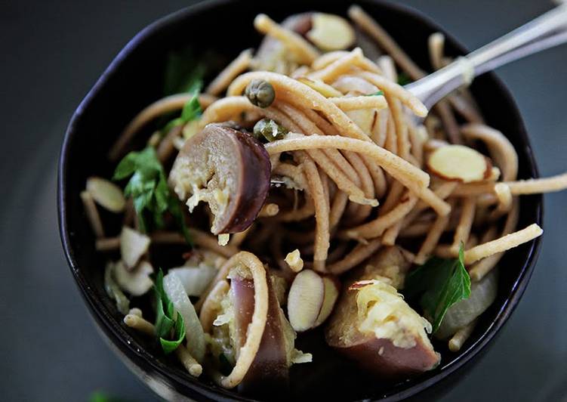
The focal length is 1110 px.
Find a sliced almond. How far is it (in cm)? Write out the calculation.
Location: (305, 300)
Endpoints: (299, 332), (310, 270)
Size in pixels = √((310 - 299)² + (332 - 270)²) = 63 px
Real size ≈ 1.6 cm
Distance from the camera = focal length × real size / size in pixels = 1110 × 1.6 / 63 = 28.2 cm
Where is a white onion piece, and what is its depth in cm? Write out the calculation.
Location: (187, 316)
Endpoints: (169, 273), (202, 360)
Size in pixels = √((202 - 169)² + (360 - 273)²) = 93 px
Real size ≈ 2.3 cm
Distance from the camera = focal length × real size / size in pixels = 1110 × 2.3 / 93 = 27.5 cm
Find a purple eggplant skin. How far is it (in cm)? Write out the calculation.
Location: (269, 344)
Endpoints: (245, 278), (271, 391)
Size in pixels = √((271 - 245)² + (391 - 278)²) = 116 px
Real size ≈ 2.8 cm
Distance from the camera = focal length × real size / size in pixels = 1110 × 2.8 / 116 = 26.8 cm
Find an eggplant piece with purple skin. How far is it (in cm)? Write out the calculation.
Location: (381, 322)
Endpoints: (365, 266), (398, 378)
Size in pixels = √((398 - 365)² + (378 - 266)²) = 117 px
Real size ≈ 2.8 cm
Distance from the camera = focal length × real size / size in pixels = 1110 × 2.8 / 117 = 26.6 cm
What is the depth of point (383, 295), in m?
0.266
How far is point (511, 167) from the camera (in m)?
0.305
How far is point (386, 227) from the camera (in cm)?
28.9
